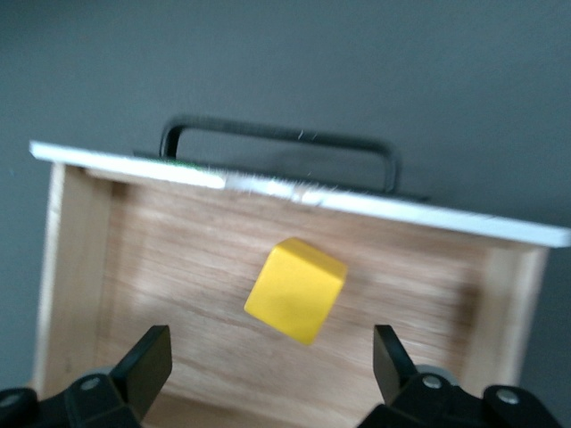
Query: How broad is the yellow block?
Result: 5.0 cm
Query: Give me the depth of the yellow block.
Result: 22.0 cm
